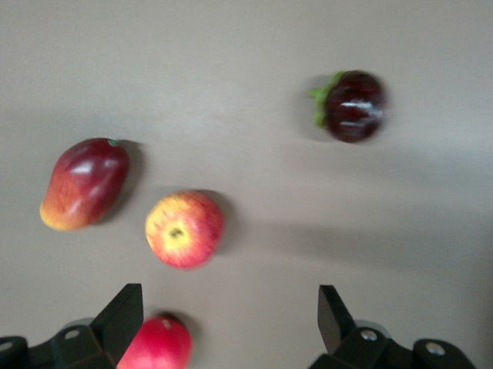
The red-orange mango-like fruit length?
approximately 4.1 inches

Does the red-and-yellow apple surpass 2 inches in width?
yes

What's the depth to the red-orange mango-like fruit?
approximately 11.3 inches

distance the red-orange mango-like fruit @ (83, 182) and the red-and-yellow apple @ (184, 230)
approximately 4.4 inches

